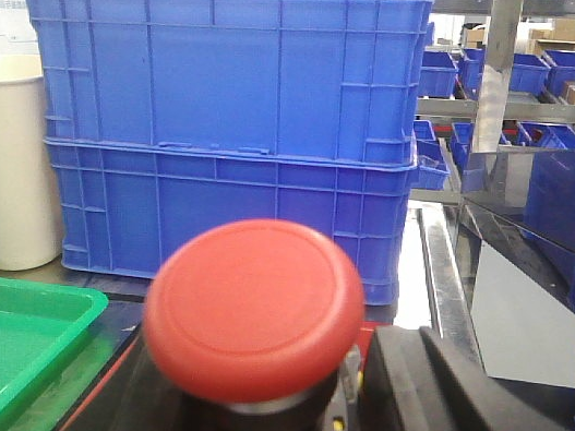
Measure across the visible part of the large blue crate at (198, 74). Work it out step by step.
True size ~ 39.5 cm
Edges: (43, 70), (418, 82)
Size in the image = sqrt((418 - 43)**2 + (82 - 70)**2) = 375 px
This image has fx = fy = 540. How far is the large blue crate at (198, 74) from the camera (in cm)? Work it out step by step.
Depth = focal length * true size / size in the image = 540 * 39.5 / 375 = 56.9 cm
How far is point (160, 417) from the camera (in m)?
0.08
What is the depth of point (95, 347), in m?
0.53
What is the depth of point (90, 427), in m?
0.08
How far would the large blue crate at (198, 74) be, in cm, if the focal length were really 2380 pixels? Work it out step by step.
Depth = focal length * true size / size in the image = 2380 * 39.5 / 375 = 250.7 cm
